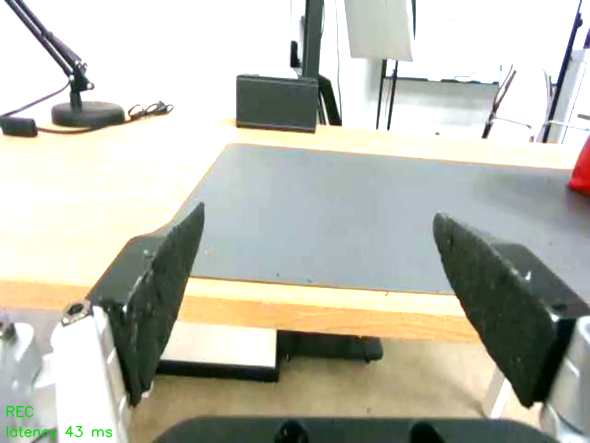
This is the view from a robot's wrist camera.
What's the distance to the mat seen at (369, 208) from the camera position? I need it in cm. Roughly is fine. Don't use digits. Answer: Forty-one centimetres.
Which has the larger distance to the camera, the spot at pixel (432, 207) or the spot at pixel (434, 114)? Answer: The spot at pixel (434, 114).
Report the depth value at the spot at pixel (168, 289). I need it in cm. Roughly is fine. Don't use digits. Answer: Ten centimetres.
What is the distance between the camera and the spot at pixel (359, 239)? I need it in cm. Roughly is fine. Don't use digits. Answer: Thirty-four centimetres.
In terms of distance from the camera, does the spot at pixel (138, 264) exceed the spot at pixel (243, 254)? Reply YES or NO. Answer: NO.
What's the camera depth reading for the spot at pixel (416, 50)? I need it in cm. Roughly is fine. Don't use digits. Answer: Two hundred seventy-five centimetres.
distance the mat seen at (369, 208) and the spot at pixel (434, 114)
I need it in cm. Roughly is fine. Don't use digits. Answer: Three hundred sixteen centimetres.
